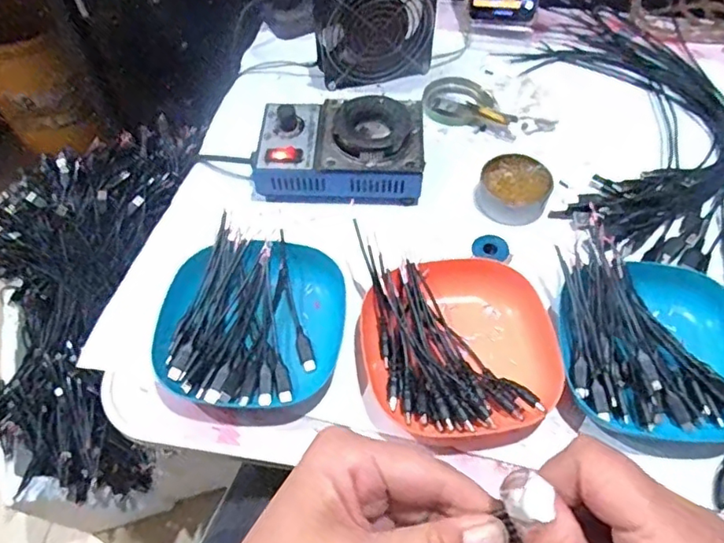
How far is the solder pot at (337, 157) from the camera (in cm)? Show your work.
Endpoints: (252, 155), (424, 160)
True span ≈ 15.9 cm
Apparent span = √((424 − 252)² + (160 − 155)²) = 172 px
Focal length ≈ 580 px
Distance from the camera = focal length × true span ÷ apparent span = 580 × 15.9 ÷ 172 = 53.6 cm
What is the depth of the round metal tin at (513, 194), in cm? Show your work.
Endpoints: (474, 190), (552, 190)
True span ≈ 7.1 cm
Apparent span = 552 − 474 = 78 px
Distance from the camera = focal length × true span ÷ apparent span = 580 × 7.1 ÷ 78 = 52.8 cm
